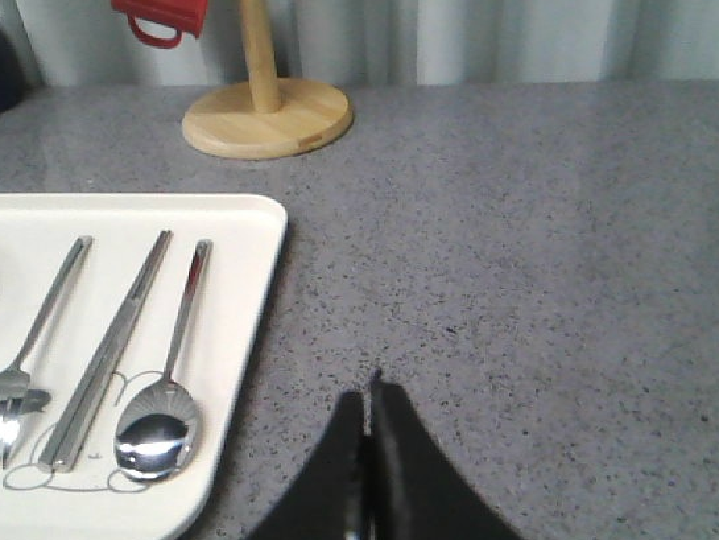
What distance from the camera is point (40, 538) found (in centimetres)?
26.7

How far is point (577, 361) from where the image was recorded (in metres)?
0.334

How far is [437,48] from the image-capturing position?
0.617 metres

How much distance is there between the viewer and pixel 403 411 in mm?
102

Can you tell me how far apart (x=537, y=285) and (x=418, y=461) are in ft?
1.030

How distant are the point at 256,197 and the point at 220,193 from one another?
0.049 meters

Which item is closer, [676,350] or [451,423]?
[451,423]

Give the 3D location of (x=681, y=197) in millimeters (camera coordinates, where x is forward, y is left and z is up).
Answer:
(455, -224, 51)

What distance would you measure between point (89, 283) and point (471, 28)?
410 millimetres

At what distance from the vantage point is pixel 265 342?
0.356m

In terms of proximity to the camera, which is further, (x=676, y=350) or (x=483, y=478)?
(x=676, y=350)

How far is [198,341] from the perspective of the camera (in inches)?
14.08

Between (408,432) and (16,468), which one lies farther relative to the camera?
(16,468)

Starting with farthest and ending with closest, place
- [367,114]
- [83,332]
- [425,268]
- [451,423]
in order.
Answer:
[367,114], [425,268], [83,332], [451,423]

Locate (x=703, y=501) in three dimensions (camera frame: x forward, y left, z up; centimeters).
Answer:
(27.0, -14.1, -9.4)

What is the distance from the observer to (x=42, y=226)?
1.489 feet

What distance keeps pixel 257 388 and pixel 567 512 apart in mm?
155

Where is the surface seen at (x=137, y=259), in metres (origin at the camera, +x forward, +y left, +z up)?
(0.421, 0.143, 0.007)

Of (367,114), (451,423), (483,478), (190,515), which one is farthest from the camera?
(367,114)

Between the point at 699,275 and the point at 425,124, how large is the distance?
26.4 centimetres

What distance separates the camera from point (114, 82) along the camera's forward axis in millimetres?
669

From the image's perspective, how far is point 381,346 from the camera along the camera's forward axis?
0.350m

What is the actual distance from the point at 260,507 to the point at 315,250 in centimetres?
18.6
